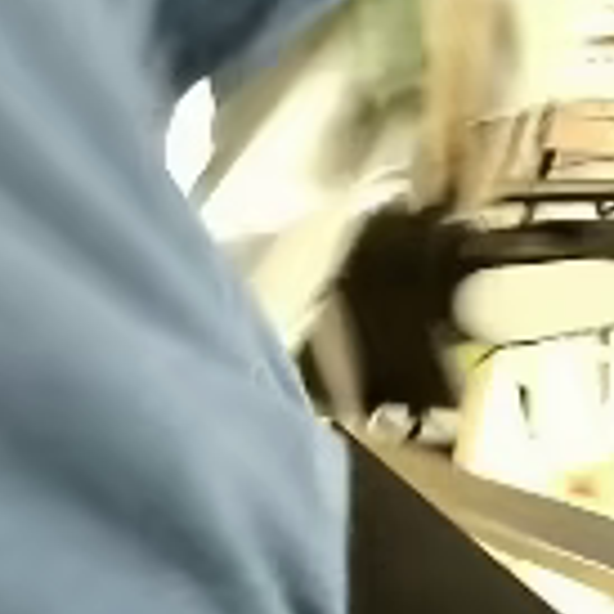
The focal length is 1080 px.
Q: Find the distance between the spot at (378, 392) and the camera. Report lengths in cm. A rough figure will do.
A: The camera is 76 centimeters from the spot at (378, 392).
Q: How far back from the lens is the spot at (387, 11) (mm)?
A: About 808 millimeters from the camera.
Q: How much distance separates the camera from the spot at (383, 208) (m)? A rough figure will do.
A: Approximately 0.79 meters.
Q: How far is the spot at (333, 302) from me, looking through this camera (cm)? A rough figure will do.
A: About 71 centimeters from the camera.
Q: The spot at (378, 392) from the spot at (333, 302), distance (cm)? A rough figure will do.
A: Estimated: 9 centimeters.
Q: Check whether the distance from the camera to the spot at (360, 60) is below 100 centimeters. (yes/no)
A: yes
